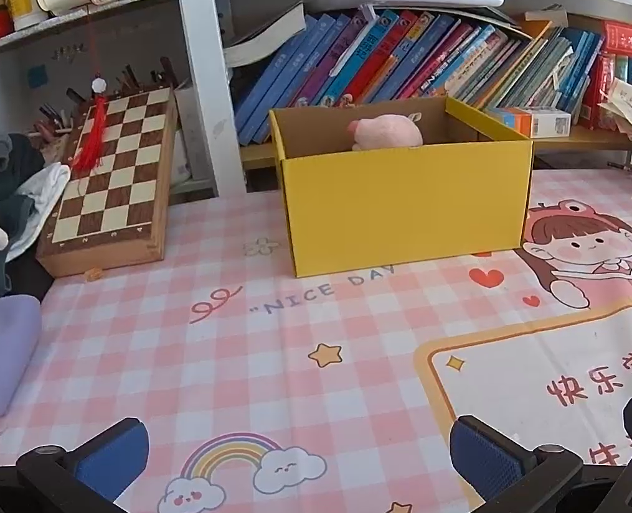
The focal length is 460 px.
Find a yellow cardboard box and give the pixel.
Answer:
(409, 203)

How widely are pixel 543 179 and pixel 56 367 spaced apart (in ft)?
2.134

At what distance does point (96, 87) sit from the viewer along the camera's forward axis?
1.764 feet

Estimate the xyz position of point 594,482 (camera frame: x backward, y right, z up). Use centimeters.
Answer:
(-7.5, 5.9, -4.5)

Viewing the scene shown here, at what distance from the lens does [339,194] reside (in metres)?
0.396

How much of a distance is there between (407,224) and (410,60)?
35.4 cm

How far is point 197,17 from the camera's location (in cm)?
50.4

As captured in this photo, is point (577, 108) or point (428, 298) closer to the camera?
point (428, 298)

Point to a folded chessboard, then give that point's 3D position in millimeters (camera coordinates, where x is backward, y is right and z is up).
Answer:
[113,184], at (-500, -233, 88)

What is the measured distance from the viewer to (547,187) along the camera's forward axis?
592mm

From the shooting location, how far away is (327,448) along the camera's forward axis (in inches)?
10.61

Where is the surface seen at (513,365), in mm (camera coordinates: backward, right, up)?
(-315, 147, -77)

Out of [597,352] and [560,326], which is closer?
[597,352]

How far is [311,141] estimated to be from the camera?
0.579 metres

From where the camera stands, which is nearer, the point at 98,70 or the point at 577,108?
the point at 577,108

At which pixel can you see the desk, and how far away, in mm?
[238, 352], 353 mm

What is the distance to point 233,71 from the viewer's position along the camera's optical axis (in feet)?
2.143

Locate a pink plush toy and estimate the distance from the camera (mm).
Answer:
[387,133], 505 mm

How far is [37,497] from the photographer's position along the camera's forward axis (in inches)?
2.76

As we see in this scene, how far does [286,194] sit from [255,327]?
0.115 m

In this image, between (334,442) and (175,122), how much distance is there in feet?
1.667
